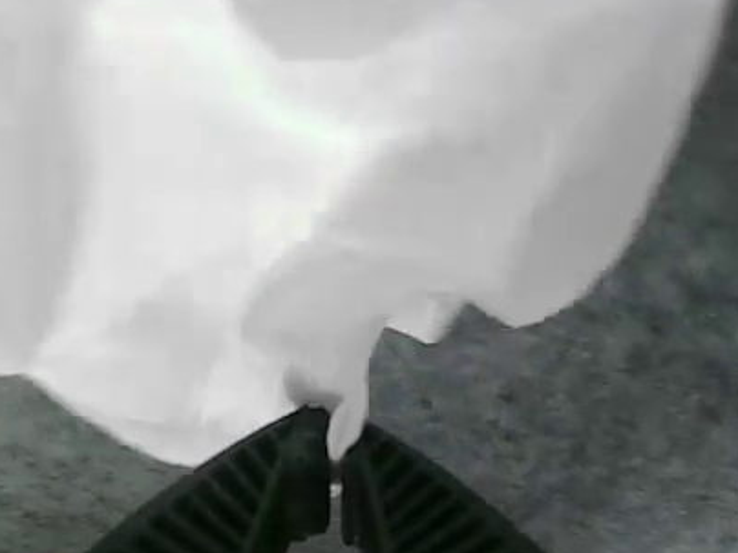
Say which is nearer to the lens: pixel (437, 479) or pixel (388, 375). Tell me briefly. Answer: Closer: pixel (437, 479)
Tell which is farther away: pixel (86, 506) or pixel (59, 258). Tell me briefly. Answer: The more distant is pixel (86, 506).
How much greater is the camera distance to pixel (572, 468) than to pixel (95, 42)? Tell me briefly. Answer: Looks like 2.8 inches.
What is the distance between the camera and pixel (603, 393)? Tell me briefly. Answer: About 7.7 inches.
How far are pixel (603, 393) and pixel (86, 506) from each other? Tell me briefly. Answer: Estimated: 5.8 inches.
